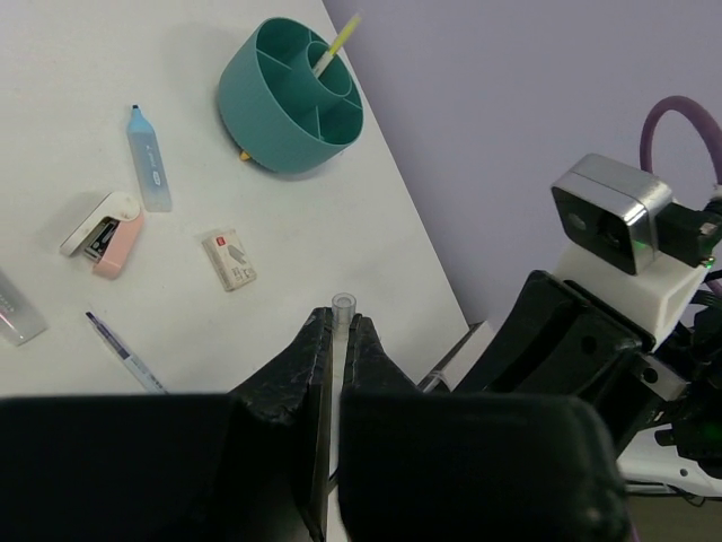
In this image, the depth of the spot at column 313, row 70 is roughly 43.2 cm.
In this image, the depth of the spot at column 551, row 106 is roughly 61.4 cm.
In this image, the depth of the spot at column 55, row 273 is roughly 32.6 cm.
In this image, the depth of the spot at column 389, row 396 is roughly 3.5 cm.
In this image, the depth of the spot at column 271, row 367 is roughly 9.7 cm.
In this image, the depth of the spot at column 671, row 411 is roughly 23.0 cm.
